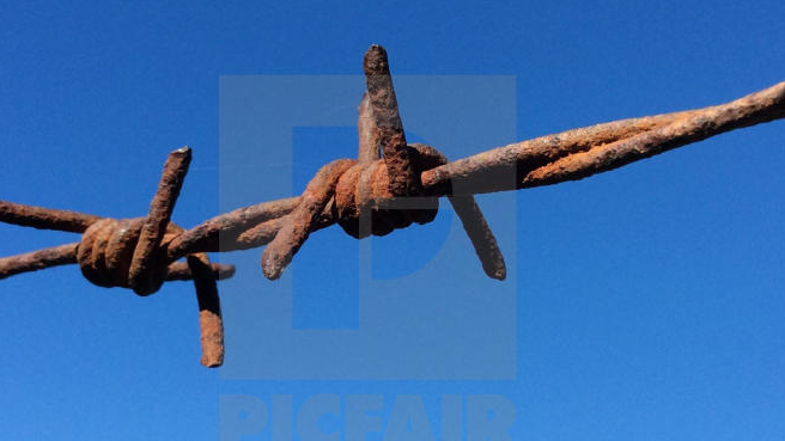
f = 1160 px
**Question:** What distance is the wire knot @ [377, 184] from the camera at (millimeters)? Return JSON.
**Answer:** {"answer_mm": 116}

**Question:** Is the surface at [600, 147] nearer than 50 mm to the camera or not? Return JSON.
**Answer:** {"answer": false}

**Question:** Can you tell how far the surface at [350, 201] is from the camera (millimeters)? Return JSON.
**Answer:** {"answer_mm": 119}

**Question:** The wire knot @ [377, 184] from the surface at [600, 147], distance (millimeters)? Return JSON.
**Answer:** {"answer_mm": 22}

